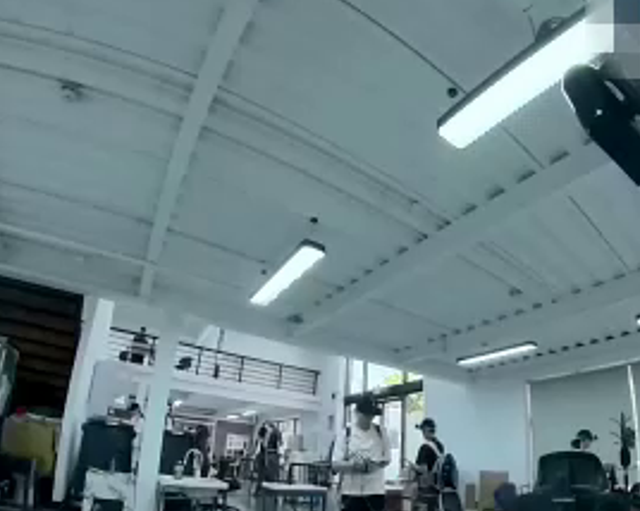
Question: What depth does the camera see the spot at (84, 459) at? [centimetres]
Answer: Its depth is about 315.9 centimetres.

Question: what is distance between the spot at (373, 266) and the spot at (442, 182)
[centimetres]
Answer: 122.1 centimetres

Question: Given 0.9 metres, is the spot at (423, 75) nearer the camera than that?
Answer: no

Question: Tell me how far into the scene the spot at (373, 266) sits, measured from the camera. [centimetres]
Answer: It's 345.2 centimetres away.

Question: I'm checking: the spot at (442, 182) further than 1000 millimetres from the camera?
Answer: yes

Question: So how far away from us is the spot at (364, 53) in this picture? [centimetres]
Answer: 176.8 centimetres from the camera.

